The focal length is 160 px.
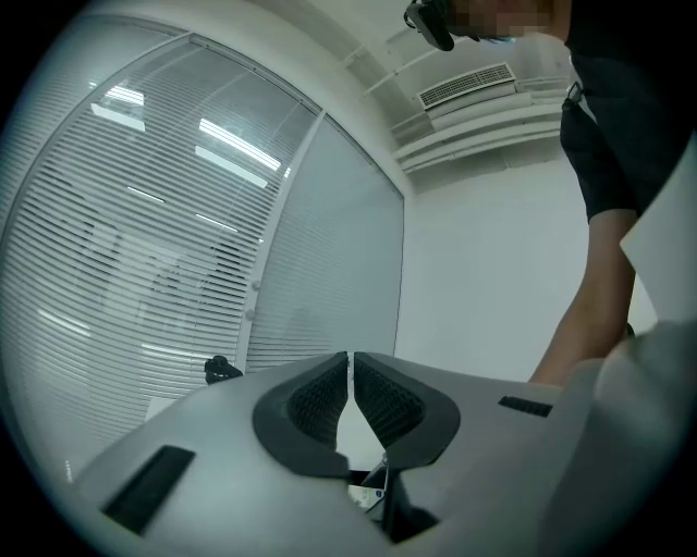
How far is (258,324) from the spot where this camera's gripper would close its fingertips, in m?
0.554

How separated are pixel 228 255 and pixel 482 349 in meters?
1.485

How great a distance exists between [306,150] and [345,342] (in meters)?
1.010

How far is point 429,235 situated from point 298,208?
1.145m

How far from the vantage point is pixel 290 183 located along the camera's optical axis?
25.10 inches

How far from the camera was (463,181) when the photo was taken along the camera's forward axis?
1.236 m

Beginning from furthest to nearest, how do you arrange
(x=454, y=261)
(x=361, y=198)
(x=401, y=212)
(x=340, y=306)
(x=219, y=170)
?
(x=401, y=212) → (x=454, y=261) → (x=361, y=198) → (x=340, y=306) → (x=219, y=170)

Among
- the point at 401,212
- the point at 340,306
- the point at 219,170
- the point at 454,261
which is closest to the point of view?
the point at 219,170

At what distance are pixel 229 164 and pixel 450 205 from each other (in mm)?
1593

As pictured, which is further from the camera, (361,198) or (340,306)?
(361,198)

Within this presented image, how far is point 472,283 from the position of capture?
1.041m

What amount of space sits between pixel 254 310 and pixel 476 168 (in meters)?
2.016

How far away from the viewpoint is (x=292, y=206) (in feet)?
2.134

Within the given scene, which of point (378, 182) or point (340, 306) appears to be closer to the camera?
point (340, 306)

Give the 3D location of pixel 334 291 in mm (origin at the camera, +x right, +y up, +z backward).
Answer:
(-74, -81, -794)

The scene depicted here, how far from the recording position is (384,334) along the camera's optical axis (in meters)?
1.107

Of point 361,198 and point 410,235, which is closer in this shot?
point 361,198

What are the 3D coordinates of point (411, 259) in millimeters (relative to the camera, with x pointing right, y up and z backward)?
(540, 133, -1399)

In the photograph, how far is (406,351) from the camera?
1.204m

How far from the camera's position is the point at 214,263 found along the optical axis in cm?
44.0

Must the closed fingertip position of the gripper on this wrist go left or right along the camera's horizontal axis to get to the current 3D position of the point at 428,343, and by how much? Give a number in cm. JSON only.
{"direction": "right", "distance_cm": 58.7}

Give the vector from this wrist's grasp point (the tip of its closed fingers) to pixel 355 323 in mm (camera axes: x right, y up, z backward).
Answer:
(23, -221, -778)

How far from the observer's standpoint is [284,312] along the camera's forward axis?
0.606 metres

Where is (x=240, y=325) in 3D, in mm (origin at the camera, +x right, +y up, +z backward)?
(-373, -175, -484)

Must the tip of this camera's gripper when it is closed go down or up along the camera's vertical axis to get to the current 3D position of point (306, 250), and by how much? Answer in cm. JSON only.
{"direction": "up", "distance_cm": 15.6}

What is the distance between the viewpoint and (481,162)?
113.3 cm

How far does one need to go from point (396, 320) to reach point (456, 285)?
531mm
